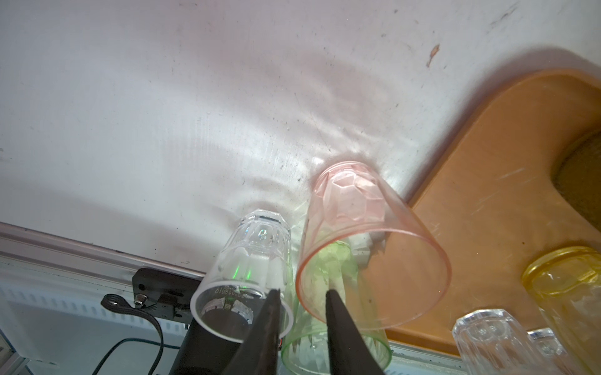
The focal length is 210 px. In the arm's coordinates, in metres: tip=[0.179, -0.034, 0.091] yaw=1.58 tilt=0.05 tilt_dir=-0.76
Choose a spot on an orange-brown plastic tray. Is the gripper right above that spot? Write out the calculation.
Orange-brown plastic tray: pixel (491, 207)
Where the gripper would land: (300, 284)
Gap right in the picture ≈ 0.148 m
Gap up in the picture ≈ -0.004 m
Picture right, in the arm's axes = (cos(yaw), sin(yaw)) = (cos(1.58), sin(1.58)) = (-0.009, 1.000)
Picture up, in the arm's axes = (-sin(yaw), cos(yaw)) = (-1.000, -0.009)
Move = gap right × picture right + gap up × picture up = 0.148 × (-0.009, 1.000) + (-0.004) × (-1.000, -0.009) = (0.003, 0.148) m
Goal = tip + move = (0.179, -0.034) + (0.003, 0.148) = (0.182, 0.114) m
Length of the move = √(0.003² + 0.148²) = 0.148 m
Lined up (within 0.02 m)? 0.148 ≥ 0.02, so no
